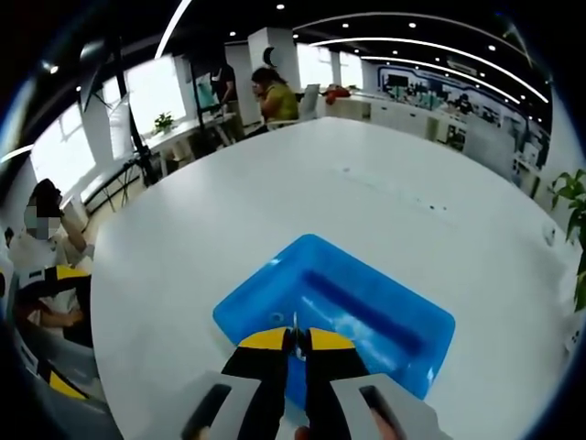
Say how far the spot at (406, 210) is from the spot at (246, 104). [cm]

462 centimeters.

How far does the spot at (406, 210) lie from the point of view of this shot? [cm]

29 centimeters.

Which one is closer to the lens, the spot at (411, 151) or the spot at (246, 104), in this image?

The spot at (411, 151).

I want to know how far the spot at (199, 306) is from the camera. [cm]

20 centimeters.

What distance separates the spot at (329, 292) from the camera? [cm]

19 centimeters.

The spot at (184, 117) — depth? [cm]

308 centimeters.

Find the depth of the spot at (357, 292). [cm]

18 centimeters.

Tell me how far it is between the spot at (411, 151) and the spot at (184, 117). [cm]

437 centimeters.

